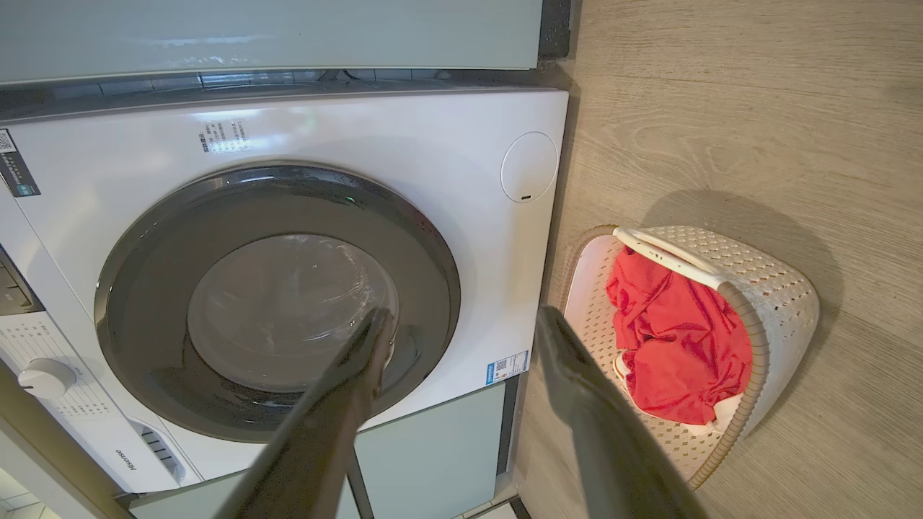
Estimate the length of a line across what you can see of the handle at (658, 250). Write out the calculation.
Physical size ≈ 10.4 cm
Opposite edges: (615, 229), (723, 281)
Size in the image = √((723 - 615)² + (281 - 229)²) = 120 px
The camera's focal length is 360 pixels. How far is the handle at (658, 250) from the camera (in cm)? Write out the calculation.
Distance from the camera = focal length × physical size / size in the image = 360 × 10.4 / 120 = 31.2 cm
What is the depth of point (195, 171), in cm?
40.8
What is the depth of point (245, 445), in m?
0.613
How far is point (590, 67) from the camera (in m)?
0.552
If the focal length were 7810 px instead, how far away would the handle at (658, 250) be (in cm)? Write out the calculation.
Distance from the camera = focal length × physical size / size in the image = 7810 × 10.4 / 120 = 676.9 cm
